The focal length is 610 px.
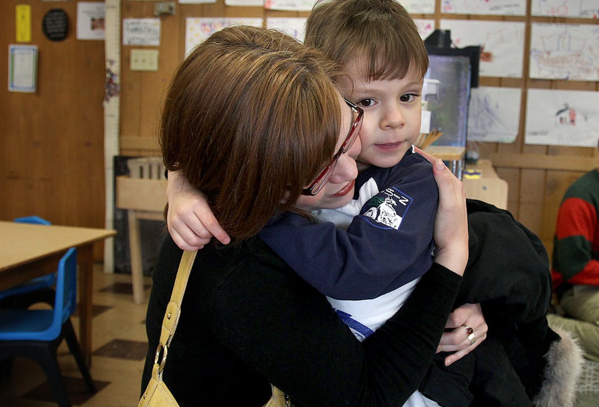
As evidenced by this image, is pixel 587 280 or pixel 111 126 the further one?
pixel 111 126

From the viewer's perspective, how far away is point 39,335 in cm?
234

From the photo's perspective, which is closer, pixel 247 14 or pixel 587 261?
pixel 587 261

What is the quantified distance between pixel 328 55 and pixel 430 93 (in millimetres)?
1419

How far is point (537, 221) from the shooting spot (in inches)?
158

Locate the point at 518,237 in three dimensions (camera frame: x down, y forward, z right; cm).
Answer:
(6, 108, 39)

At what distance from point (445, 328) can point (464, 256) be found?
145mm

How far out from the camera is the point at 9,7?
5061mm

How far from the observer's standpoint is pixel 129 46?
177 inches

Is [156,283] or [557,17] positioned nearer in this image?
[156,283]

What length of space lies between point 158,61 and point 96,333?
202 cm

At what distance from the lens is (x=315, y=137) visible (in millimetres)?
770

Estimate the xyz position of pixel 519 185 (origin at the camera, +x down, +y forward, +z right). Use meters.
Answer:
(-0.12, 4.00, 1.47)

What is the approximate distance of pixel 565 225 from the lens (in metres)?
3.16

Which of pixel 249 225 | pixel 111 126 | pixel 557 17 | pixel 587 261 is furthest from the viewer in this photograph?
pixel 111 126

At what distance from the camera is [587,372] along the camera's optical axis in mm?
2830

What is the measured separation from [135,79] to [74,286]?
2371 mm

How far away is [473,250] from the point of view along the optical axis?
3.39 ft

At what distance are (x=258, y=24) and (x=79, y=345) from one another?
2.32 meters

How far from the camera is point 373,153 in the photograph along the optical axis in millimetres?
1115

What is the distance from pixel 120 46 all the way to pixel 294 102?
4.12m

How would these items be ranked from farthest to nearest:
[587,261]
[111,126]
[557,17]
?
[111,126], [557,17], [587,261]

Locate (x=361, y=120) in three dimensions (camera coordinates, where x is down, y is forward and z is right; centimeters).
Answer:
(-12, 87, 9)
